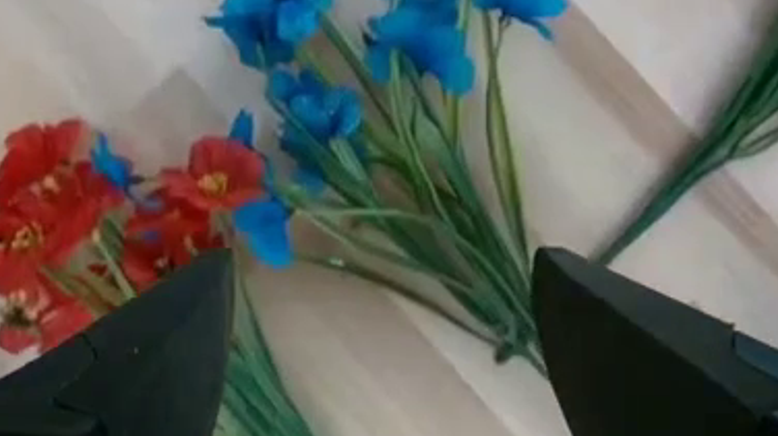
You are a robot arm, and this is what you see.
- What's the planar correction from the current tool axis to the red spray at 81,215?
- 3.5 in left; 1.1 in down
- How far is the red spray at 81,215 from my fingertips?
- 5.1 in
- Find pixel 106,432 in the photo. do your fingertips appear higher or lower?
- higher
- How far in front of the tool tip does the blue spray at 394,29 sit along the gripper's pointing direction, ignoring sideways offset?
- 5.1 in
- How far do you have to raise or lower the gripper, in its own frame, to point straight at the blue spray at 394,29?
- 0.8 in up
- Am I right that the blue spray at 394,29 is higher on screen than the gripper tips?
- yes
